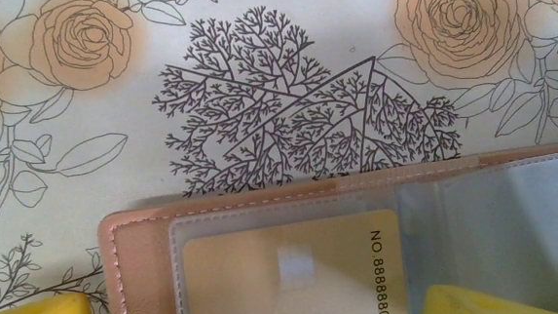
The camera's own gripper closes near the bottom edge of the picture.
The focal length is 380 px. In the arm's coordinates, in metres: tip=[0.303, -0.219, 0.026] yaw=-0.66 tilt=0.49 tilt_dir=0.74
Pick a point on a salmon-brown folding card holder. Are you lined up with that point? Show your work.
Salmon-brown folding card holder: at (276, 294)
Going straight down, the gripper lands at: (255, 304)
Gap right in the image: about 0.005 m
Gap up in the image: about 0.003 m
Image right, in the arm's axes = (cos(yaw), sin(yaw)) = (cos(-0.66), sin(-0.66)) = (0.790, -0.613)
Image up, in the arm's axes = (-sin(yaw), cos(yaw)) = (0.613, 0.790)
Move = gap right * image right + gap up * image up = 0.005 * (0.790, -0.613) + 0.003 * (0.613, 0.790) = (0.006, -0.001) m
Goal = tip + move = (0.303, -0.219) + (0.006, -0.001) = (0.309, -0.220) m
Length of the move = sqrt(0.006^2 + (-0.001)^2) = 0.006 m
Lined up (within 0.02 m)? 0.006 < 0.02, so yes
